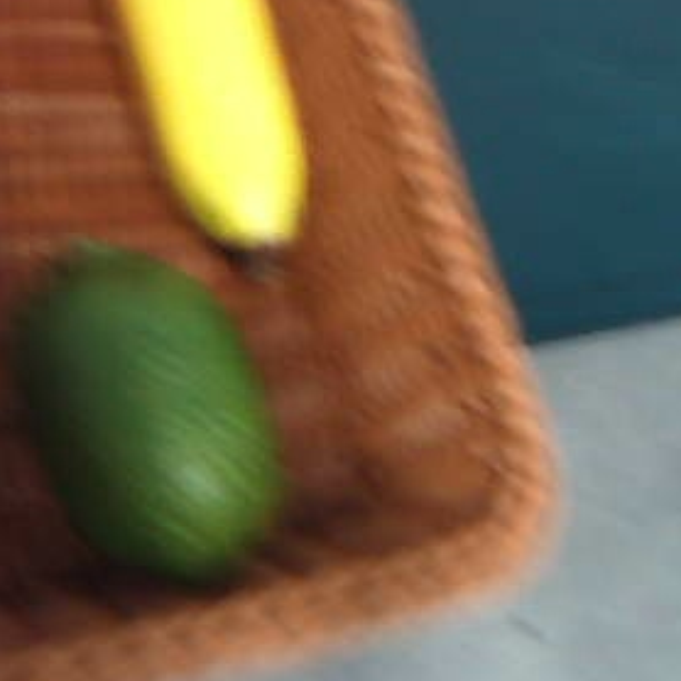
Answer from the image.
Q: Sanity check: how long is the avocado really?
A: 0.087 metres
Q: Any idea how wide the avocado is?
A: 0.054 metres
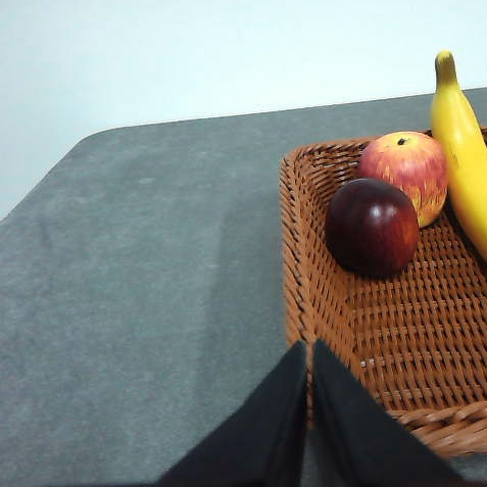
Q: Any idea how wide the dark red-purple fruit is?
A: 0.063 metres
